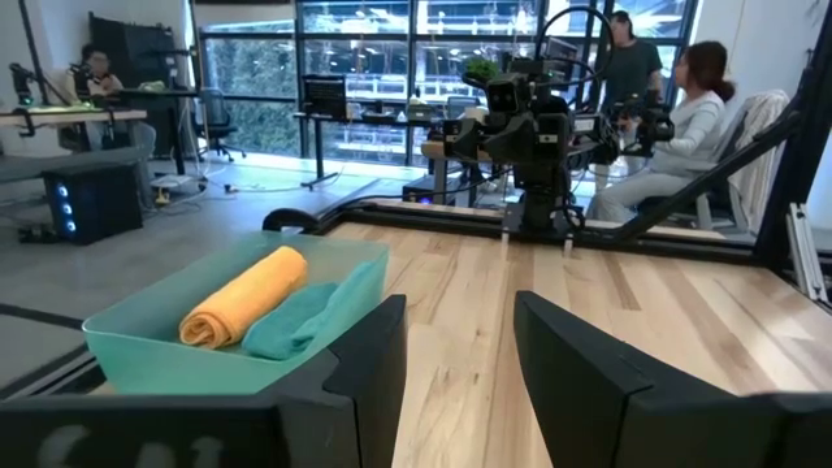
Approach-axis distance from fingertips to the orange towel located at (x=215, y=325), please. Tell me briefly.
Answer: It's 8.4 inches.
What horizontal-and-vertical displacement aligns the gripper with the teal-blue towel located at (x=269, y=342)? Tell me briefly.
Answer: The offset is 5.4 inches to the left and 5.9 inches down.
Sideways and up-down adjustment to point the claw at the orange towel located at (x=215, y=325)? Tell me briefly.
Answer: You'd go 7.3 inches to the left and 5.4 inches down.
